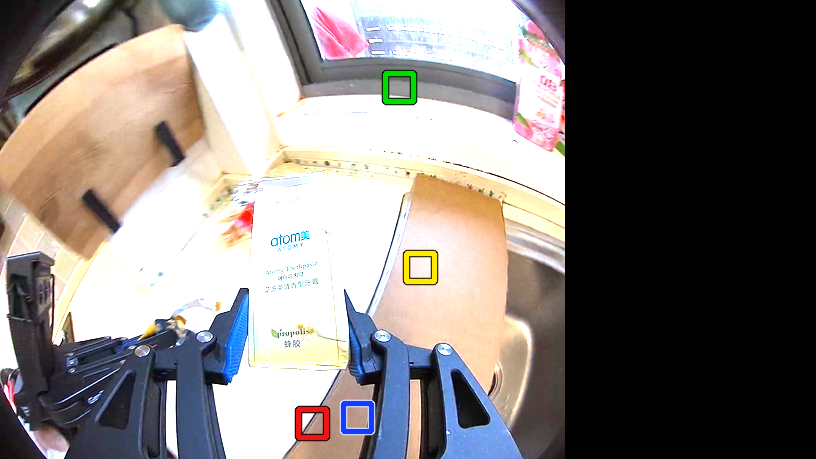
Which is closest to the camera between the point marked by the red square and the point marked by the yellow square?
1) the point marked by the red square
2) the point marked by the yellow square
1
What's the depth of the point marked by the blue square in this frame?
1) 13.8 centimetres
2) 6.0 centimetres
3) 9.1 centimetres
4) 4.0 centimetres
1
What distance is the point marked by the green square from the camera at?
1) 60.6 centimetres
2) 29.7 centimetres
2
